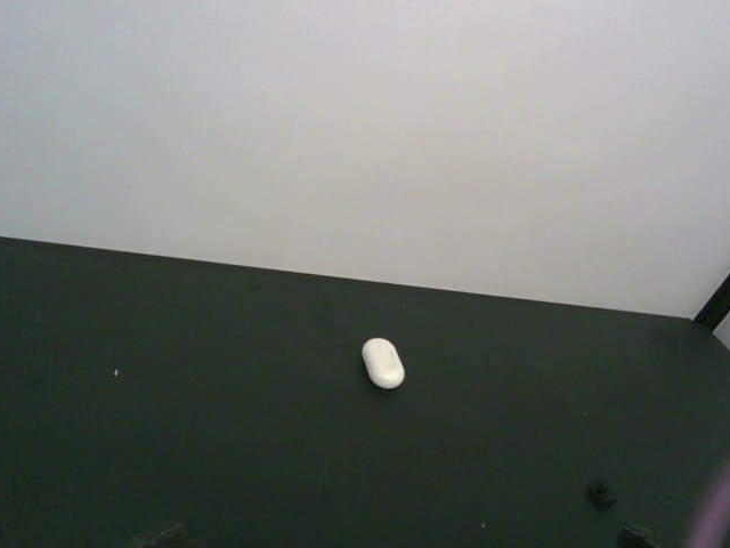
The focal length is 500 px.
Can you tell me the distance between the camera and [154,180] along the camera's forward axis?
1.943 ft

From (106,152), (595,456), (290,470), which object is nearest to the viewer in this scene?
(290,470)

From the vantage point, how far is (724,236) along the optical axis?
77.6 cm

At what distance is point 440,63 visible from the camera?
55.5 centimetres

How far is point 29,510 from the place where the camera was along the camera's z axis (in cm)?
36.0

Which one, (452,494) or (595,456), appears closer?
(452,494)

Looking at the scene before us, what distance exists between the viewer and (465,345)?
24.84 inches

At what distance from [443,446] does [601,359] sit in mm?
325

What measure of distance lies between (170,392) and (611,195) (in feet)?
2.05

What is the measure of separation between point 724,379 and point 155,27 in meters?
0.88

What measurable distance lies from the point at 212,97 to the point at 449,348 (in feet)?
1.30

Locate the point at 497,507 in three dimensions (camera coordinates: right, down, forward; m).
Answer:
(0.123, 0.216, 0.446)

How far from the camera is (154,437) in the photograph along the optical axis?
0.43m

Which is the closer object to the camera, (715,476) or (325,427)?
(325,427)

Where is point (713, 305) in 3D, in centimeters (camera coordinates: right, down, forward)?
(64.0, 5.8, 85.8)

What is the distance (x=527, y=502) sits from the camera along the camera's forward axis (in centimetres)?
45.7

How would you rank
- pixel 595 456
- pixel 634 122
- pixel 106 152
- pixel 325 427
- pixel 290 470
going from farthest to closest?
1. pixel 634 122
2. pixel 106 152
3. pixel 595 456
4. pixel 325 427
5. pixel 290 470

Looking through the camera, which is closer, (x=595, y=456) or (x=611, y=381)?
(x=595, y=456)

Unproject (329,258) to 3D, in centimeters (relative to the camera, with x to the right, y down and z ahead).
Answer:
(-4.8, -2.1, 68.9)

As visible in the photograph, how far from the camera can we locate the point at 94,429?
420mm

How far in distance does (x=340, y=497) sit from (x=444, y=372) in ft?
0.69

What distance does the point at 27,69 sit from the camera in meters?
0.51

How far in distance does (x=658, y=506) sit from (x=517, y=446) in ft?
0.52
